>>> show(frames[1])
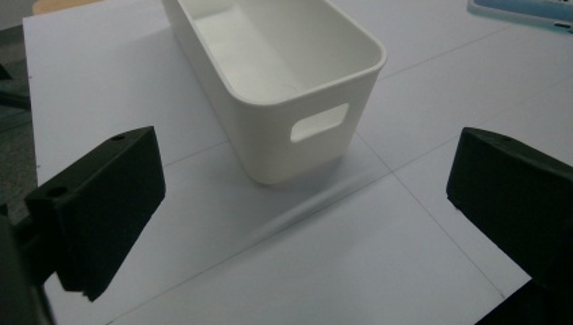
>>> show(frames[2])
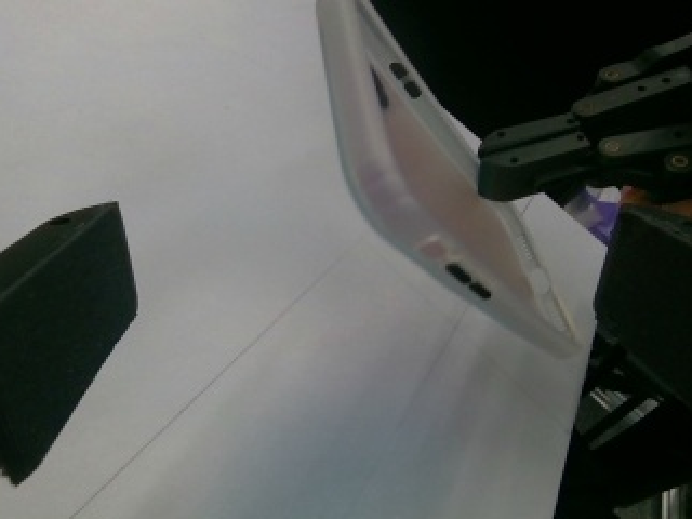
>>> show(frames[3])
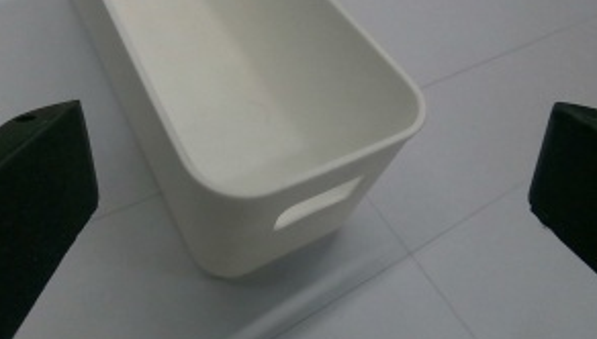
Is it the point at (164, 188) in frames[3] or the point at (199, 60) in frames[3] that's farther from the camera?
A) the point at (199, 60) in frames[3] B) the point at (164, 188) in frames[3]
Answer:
A
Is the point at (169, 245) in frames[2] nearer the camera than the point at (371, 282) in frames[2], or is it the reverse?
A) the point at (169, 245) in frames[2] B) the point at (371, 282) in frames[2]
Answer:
A
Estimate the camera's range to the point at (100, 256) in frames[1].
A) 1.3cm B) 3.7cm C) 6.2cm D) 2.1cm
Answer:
C
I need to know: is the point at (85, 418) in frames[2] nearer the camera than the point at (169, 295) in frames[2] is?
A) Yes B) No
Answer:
A
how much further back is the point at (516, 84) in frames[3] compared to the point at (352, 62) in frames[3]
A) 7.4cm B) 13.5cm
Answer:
B
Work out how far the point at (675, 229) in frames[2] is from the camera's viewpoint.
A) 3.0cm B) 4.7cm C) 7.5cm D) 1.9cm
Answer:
C
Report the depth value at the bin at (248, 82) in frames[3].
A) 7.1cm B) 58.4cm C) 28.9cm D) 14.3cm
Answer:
C
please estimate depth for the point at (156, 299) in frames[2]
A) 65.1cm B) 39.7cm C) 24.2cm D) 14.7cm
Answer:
C
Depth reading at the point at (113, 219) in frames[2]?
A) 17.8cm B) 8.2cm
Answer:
B
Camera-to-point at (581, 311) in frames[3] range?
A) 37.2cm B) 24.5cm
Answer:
B
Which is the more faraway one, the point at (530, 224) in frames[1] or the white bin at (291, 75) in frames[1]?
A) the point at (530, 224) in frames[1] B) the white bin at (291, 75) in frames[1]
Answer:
B
